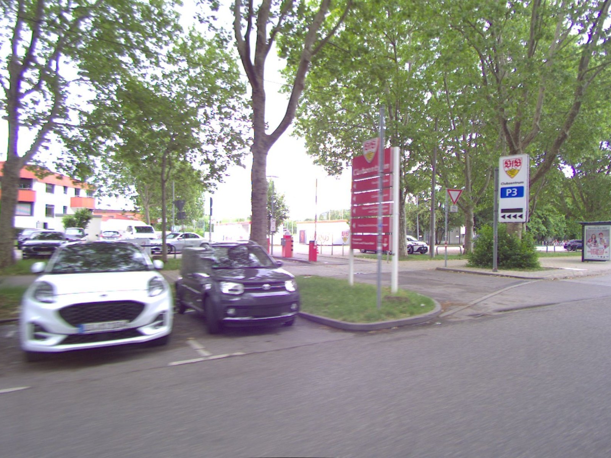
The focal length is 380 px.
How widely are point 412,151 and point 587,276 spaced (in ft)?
36.5

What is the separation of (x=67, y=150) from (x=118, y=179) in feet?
66.1

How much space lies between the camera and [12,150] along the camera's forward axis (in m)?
13.5

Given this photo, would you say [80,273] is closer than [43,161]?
Yes

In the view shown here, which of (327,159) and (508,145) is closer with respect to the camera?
(508,145)

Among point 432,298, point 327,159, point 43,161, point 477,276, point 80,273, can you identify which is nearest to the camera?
point 80,273

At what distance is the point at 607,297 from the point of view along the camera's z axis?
10.2 meters

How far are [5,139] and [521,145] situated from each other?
2224cm

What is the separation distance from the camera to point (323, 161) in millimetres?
32659

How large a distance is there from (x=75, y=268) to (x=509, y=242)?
18.3 meters

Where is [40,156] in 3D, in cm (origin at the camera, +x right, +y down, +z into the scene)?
(-1451, -381, 2016)

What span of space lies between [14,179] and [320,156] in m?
22.4

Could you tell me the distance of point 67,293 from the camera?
173 inches

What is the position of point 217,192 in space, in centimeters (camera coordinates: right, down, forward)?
(-1462, -580, 6190)

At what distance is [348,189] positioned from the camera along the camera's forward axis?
11188 millimetres

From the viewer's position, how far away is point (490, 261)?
18.4 metres

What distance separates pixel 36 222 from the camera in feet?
120

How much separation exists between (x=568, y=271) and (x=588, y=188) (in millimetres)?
29234

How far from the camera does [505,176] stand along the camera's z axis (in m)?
16.2

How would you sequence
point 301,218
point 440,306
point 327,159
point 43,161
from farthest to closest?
point 301,218, point 327,159, point 43,161, point 440,306

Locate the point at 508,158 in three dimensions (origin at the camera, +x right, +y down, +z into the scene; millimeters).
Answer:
(8543, -2846, 16128)

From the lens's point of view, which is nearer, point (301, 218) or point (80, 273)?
point (80, 273)

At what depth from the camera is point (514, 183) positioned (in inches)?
628
